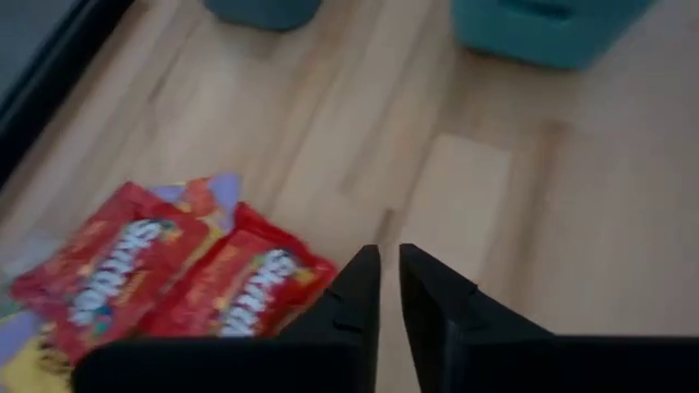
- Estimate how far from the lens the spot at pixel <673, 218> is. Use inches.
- 6.5 inches.
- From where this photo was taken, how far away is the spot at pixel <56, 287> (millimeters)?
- I'd estimate 178 millimeters.
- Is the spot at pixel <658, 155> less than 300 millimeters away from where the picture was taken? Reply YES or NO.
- YES
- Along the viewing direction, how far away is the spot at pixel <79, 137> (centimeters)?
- Roughly 23.3 centimeters from the viewpoint.
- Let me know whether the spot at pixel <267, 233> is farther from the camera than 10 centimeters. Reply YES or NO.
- YES
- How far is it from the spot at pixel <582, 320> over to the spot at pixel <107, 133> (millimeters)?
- Somewhere around 290 millimeters.
